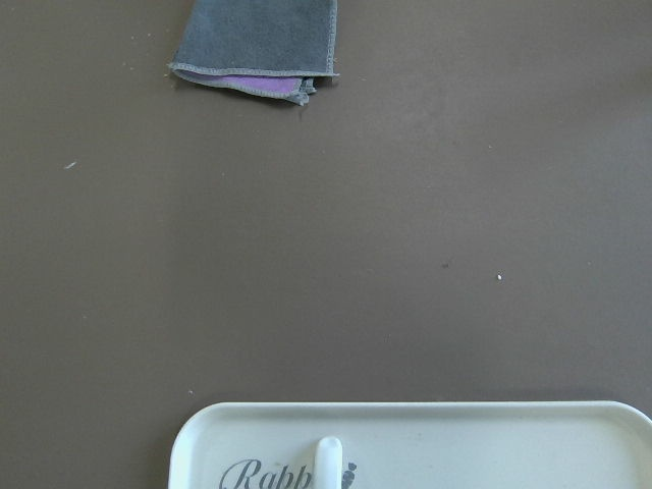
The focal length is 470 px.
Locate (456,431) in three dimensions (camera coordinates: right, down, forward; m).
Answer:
(0.083, 0.121, 0.301)

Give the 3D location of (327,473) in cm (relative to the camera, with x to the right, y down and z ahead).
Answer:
(0.0, 14.4, 29.5)

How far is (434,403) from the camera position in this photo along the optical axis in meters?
0.300

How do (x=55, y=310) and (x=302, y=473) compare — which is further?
(x=55, y=310)

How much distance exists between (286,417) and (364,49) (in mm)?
296

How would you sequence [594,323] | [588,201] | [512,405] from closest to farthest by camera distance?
[512,405] < [594,323] < [588,201]

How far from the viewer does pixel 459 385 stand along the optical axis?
1.026 ft

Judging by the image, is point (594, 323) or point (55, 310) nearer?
point (594, 323)

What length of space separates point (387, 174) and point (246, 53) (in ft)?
0.514

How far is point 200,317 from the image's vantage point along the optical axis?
33.7cm

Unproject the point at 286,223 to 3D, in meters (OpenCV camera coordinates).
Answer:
(-0.030, -0.015, 0.354)

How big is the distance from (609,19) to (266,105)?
0.294 meters

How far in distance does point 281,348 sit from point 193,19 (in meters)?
0.284

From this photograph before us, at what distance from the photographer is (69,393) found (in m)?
0.327

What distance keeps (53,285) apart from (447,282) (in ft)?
0.952

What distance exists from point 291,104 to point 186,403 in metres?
0.241

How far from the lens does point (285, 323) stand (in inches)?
13.08

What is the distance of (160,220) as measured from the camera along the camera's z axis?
0.361m

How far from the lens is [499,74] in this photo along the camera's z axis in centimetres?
38.1

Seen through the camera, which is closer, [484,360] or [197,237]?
[484,360]

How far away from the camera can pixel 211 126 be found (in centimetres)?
38.3

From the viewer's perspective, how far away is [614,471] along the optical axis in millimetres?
289

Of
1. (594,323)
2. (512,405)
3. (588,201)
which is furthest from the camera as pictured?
(588,201)
